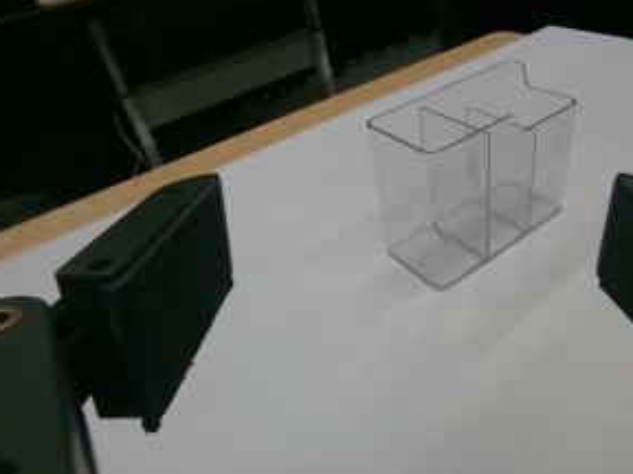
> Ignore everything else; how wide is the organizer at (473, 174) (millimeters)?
Roughly 134 mm.
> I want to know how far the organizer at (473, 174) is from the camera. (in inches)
The organizer at (473, 174) sits about 10.7 in away.
